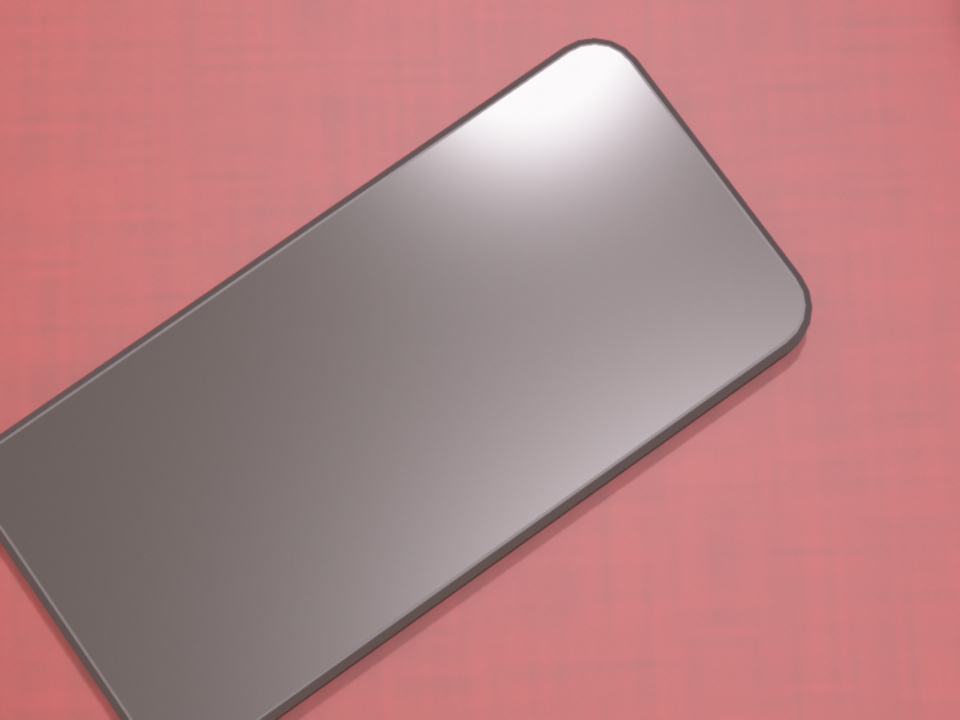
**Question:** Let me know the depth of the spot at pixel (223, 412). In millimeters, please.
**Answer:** 396

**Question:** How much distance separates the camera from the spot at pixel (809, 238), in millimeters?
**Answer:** 411

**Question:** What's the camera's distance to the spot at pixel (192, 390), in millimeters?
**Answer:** 397

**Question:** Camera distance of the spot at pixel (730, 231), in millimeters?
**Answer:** 403

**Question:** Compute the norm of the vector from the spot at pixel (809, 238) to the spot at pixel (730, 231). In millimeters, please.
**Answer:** 18

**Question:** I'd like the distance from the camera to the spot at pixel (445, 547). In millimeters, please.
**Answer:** 392

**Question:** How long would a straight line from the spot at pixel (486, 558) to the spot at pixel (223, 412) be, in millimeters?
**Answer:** 55

